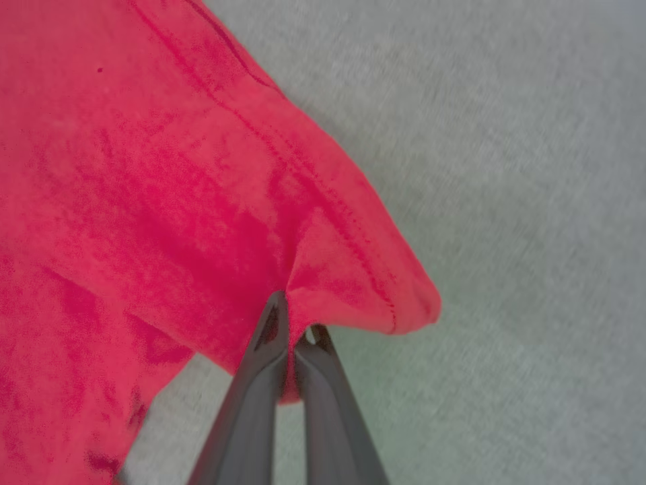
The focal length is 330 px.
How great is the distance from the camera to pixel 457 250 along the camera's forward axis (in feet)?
0.47

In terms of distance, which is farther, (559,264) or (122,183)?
(559,264)

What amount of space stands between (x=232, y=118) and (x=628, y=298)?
0.629 feet

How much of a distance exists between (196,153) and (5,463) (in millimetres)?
145

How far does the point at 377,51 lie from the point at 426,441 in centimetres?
16.4

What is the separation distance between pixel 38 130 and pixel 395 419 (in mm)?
185

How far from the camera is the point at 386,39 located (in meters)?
0.14

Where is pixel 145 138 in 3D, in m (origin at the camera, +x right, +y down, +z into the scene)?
(-0.069, -0.041, 0.121)

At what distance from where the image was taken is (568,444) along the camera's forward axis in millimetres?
157

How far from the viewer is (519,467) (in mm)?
153

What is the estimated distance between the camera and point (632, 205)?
0.527 feet

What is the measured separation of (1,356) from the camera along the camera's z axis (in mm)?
113

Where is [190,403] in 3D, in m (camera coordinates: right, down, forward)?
(-0.053, 0.064, 0.126)

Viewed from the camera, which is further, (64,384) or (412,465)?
(412,465)

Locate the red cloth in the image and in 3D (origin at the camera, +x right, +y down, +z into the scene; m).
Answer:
[59, 202], at (-0.099, -0.015, 0.113)

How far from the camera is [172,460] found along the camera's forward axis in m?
0.13

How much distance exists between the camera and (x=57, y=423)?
116 millimetres
